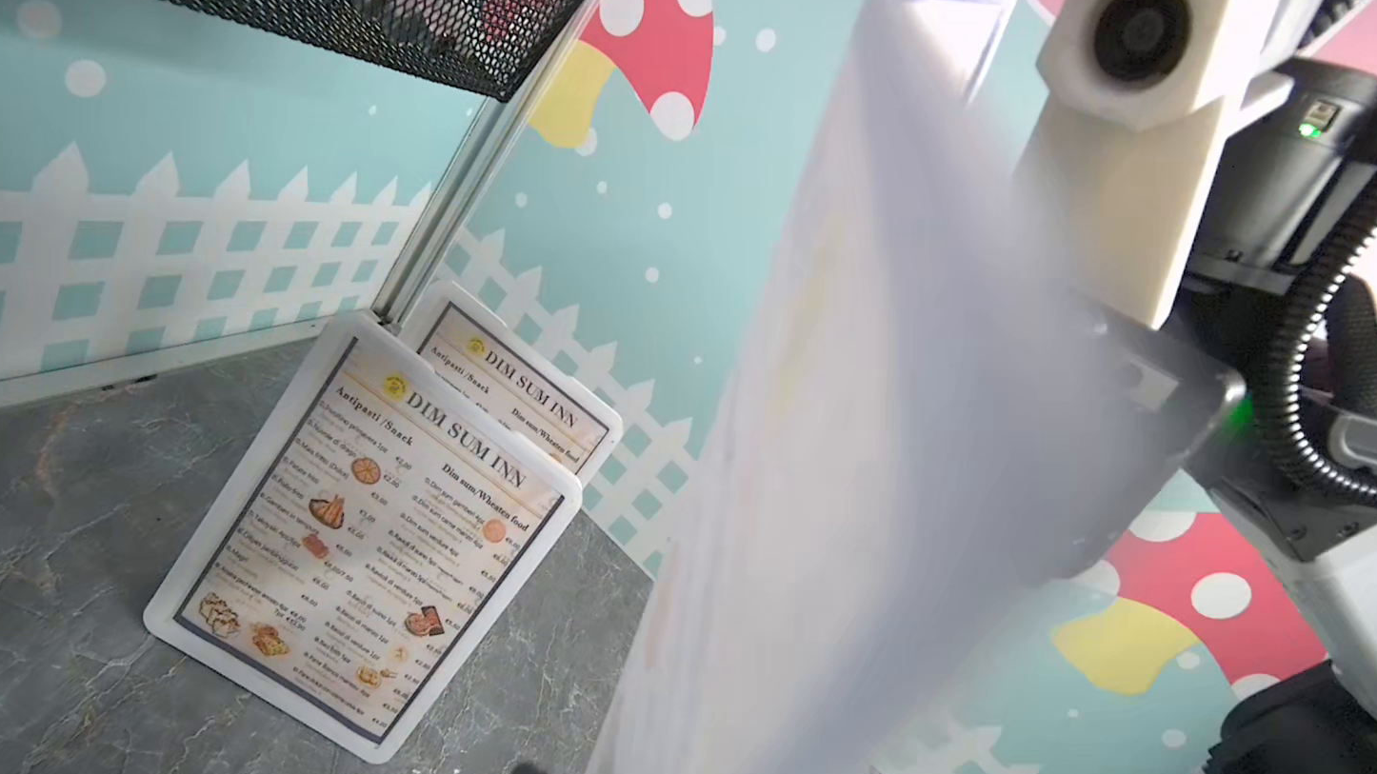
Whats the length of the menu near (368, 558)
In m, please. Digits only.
0.215
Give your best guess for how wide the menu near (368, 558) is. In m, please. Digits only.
0.153
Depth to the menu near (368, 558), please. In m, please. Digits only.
0.377
